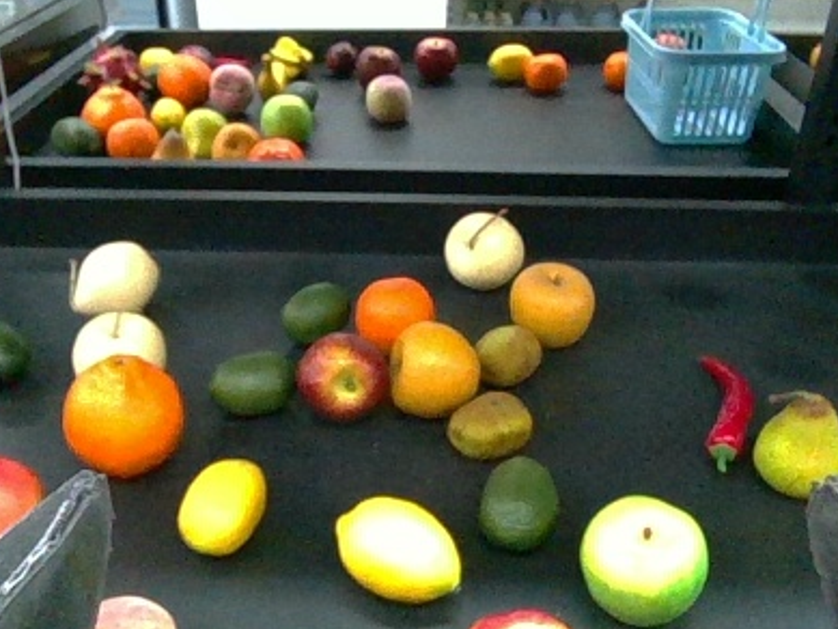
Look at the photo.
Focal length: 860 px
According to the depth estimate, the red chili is 72.3 centimetres from the camera.
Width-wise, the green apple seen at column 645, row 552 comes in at 8.4 centimetres.
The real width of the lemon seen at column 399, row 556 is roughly 8.3 centimetres.
